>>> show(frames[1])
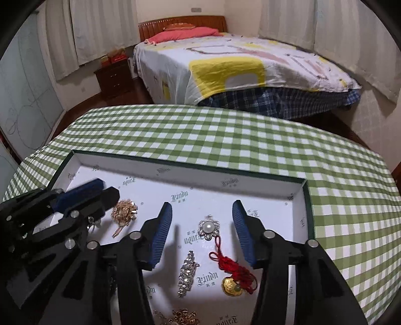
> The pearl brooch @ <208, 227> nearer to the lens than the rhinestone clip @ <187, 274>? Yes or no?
No
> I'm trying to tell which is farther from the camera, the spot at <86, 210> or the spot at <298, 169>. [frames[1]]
Given the spot at <86, 210> and the spot at <298, 169>, the farther one from the lens is the spot at <298, 169>.
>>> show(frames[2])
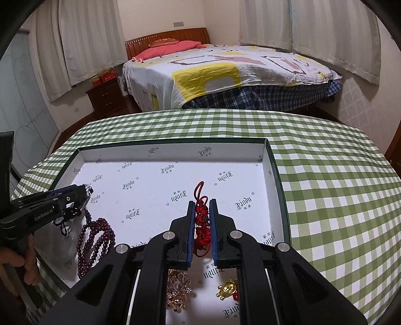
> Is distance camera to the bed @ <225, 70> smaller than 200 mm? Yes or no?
No
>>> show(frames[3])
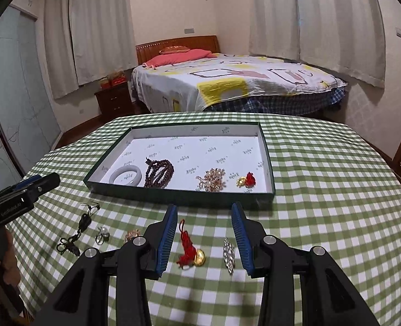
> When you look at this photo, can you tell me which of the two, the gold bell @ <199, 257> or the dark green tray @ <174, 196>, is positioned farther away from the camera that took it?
Of the gold bell @ <199, 257> and the dark green tray @ <174, 196>, the more distant from the viewpoint is the dark green tray.
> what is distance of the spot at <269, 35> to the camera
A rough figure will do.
In this image, the depth of the spot at <269, 35> is roughly 1414 mm.
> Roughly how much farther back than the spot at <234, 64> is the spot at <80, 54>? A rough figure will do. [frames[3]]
The spot at <80, 54> is more remote from the camera than the spot at <234, 64> by 380 mm.
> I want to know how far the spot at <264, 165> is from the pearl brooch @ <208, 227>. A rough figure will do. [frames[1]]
Measured point to point, the spot at <264, 165> and the pearl brooch @ <208, 227> are 118 mm apart.
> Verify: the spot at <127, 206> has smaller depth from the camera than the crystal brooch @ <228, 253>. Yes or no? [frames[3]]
No
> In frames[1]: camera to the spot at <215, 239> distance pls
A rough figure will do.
In camera coordinates, the spot at <215, 239> has a depth of 132 mm.
